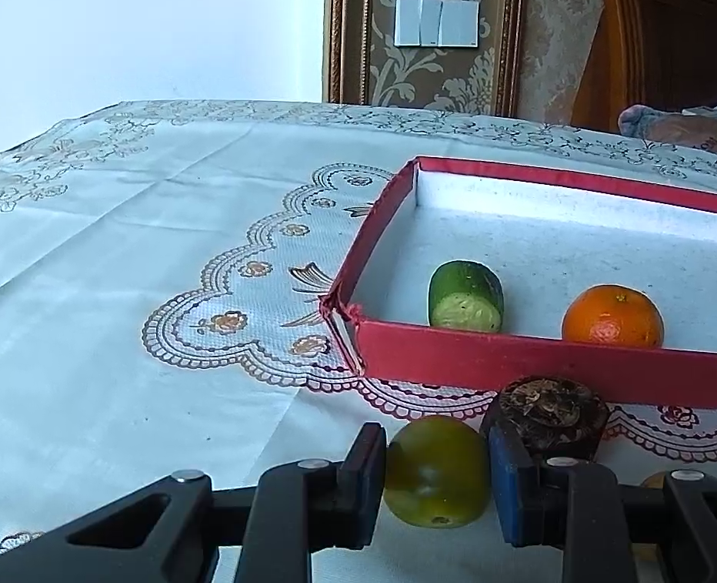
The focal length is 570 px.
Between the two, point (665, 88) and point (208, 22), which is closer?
point (208, 22)

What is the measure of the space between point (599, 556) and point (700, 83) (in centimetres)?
157.0

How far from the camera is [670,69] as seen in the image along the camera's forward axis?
116.9cm

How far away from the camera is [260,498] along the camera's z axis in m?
0.089

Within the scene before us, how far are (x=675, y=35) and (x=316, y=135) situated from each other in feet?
3.672

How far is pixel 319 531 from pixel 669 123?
1.215 m

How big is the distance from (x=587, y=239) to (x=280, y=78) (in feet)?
2.312

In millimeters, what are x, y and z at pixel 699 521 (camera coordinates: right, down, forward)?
(49, 34, 69)

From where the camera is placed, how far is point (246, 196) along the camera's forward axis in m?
0.408

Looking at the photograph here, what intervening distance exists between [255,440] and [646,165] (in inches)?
19.18

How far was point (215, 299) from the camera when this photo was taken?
0.285m

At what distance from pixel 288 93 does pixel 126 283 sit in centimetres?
70.8

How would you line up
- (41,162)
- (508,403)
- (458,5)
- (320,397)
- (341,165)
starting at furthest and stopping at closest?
1. (458,5)
2. (41,162)
3. (341,165)
4. (320,397)
5. (508,403)

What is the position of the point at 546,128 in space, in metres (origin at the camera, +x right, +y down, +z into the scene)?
(0.210, -0.186, 0.614)

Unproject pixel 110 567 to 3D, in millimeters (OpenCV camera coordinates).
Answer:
(-34, 36, 66)

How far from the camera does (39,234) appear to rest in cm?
35.8

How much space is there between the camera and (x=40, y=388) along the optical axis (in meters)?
0.220

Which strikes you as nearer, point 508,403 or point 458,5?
point 508,403

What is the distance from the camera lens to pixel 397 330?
8.25 inches

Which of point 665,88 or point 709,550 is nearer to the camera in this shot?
point 709,550

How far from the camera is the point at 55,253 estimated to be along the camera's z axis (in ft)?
1.089

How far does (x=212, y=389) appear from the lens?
0.226 meters

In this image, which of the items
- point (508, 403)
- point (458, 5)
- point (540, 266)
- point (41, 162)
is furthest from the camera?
point (458, 5)
